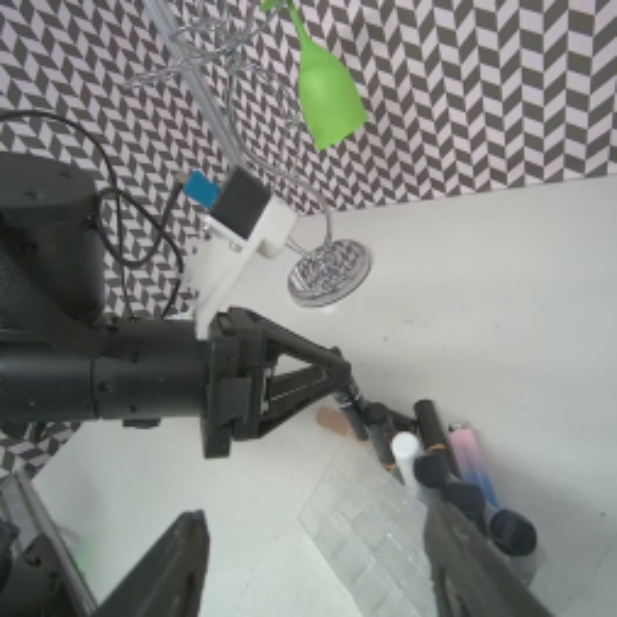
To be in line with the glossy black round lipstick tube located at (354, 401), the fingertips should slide 4.5 cm right.
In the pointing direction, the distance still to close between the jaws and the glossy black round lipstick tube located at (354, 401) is 15.7 cm.
